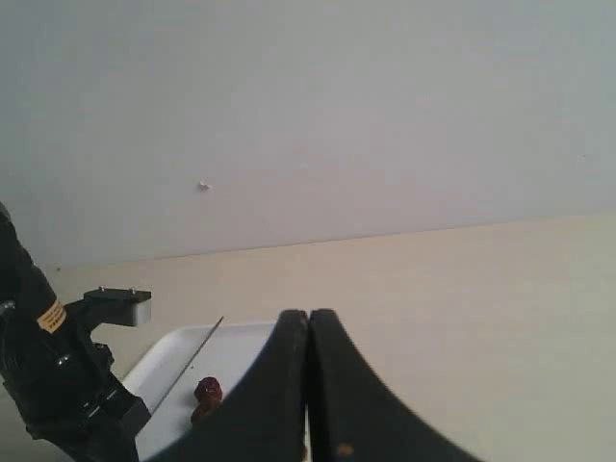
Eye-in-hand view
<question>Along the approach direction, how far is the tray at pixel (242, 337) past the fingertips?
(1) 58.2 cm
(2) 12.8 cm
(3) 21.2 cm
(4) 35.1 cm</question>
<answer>(4)</answer>
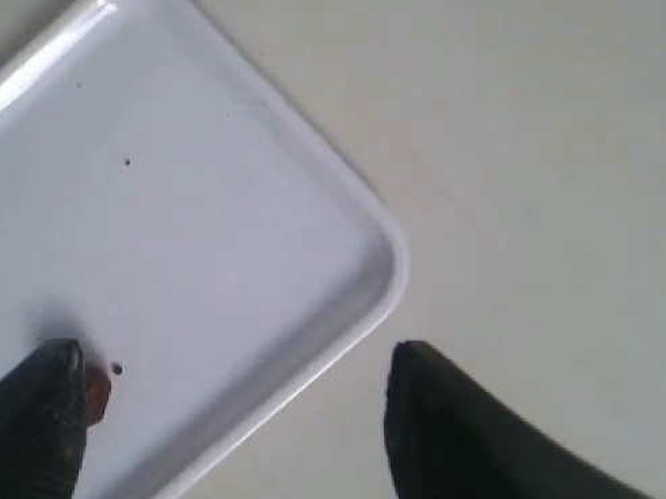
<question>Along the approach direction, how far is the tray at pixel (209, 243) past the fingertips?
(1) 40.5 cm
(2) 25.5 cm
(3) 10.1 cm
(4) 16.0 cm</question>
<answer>(4)</answer>
